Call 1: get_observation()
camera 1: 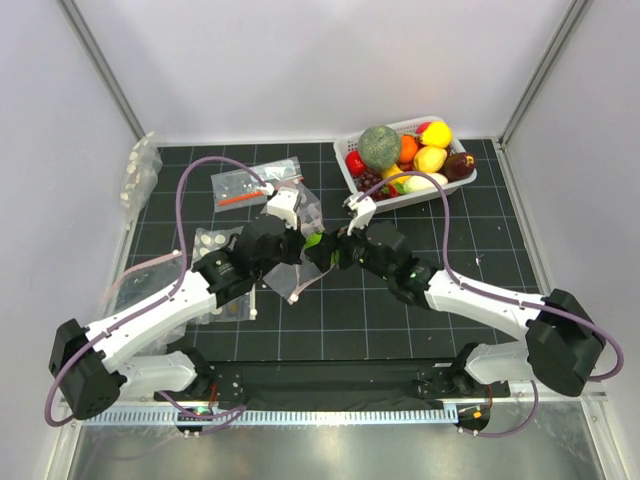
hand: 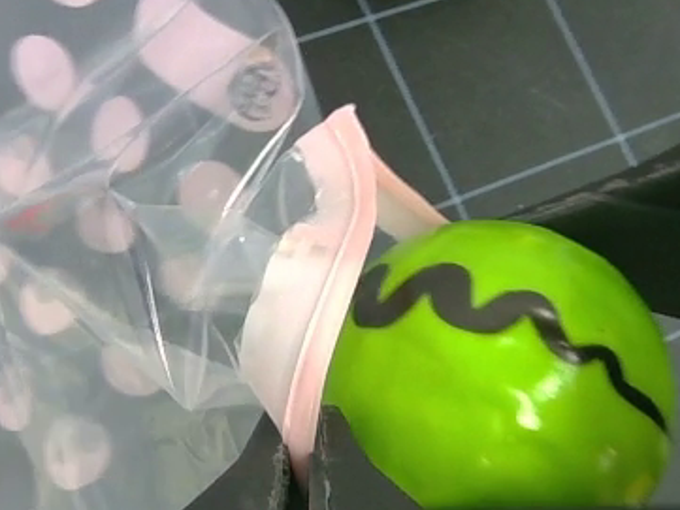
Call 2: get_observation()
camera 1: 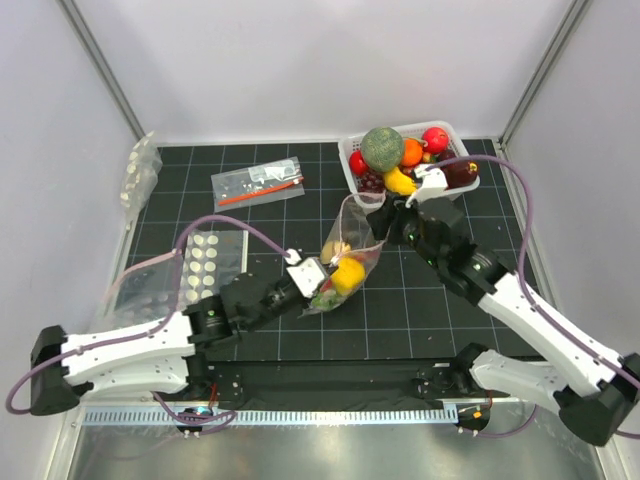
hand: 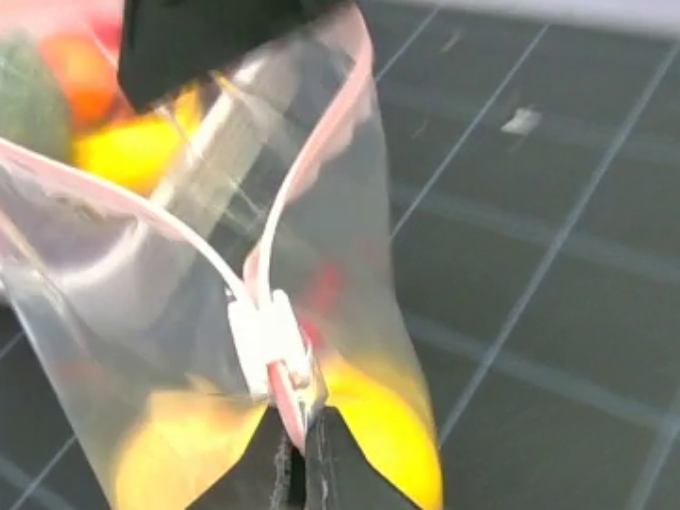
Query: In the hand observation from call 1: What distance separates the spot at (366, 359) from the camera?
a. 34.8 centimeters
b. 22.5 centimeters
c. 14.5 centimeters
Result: c
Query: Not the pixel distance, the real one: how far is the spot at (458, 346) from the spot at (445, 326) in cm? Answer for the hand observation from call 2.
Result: 1.8 centimeters
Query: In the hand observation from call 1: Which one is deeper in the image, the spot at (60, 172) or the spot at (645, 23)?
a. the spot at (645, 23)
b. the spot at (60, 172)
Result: a
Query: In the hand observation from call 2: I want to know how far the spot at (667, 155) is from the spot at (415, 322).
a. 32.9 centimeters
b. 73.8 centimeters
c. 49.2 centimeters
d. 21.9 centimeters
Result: d
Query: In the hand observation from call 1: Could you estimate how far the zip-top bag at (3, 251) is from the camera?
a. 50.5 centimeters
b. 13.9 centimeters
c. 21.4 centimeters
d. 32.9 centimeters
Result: d
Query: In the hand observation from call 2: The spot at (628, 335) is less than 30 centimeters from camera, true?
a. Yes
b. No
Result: b
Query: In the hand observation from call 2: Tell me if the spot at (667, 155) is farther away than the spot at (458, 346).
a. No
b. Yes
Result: b
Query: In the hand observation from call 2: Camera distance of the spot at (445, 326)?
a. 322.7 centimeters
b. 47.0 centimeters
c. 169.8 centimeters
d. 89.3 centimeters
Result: b
